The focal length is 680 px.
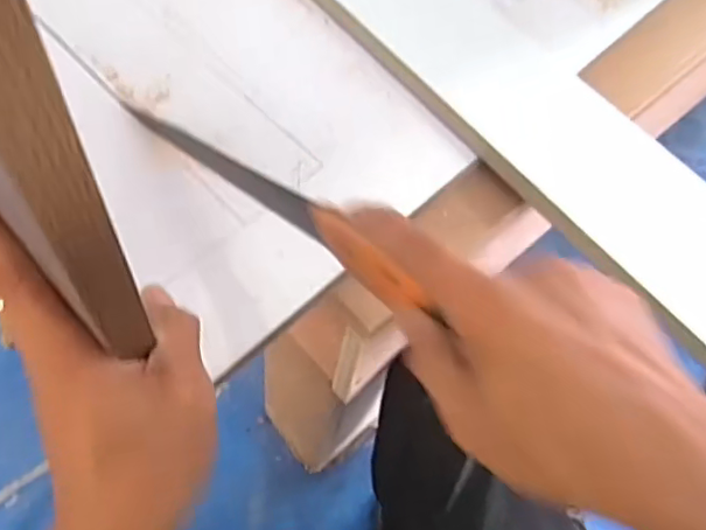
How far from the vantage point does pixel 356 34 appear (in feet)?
1.736

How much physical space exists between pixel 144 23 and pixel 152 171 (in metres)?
0.140

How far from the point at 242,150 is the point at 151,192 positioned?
0.233ft

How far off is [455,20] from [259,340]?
31.1cm

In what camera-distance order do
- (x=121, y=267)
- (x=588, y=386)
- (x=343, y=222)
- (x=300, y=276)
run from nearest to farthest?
(x=121, y=267)
(x=588, y=386)
(x=343, y=222)
(x=300, y=276)

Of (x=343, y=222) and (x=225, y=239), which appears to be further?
(x=225, y=239)

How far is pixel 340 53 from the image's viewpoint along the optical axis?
522mm

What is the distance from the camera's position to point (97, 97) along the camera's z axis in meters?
0.480

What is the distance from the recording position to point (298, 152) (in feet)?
1.581

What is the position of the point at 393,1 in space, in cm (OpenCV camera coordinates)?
(3.2, -21.4, 55.4)

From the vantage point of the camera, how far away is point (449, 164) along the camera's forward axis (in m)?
0.488

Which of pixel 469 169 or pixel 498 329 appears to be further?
pixel 469 169

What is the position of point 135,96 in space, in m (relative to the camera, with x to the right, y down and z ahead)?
(-0.162, -0.125, 0.490)

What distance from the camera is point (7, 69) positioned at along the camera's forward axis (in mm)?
137

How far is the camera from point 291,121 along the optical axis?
0.493m

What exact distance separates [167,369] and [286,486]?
0.740 meters

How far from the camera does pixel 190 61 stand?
1.671 feet

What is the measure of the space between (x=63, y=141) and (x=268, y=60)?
371 mm

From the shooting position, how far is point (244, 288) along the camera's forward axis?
16.78 inches

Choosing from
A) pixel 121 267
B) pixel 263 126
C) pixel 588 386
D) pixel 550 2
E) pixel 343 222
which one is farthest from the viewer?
pixel 550 2

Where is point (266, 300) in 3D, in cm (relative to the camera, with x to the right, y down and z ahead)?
(-5.5, 2.2, 42.3)

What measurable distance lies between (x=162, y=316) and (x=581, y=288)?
0.180m

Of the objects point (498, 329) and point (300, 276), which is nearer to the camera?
point (498, 329)
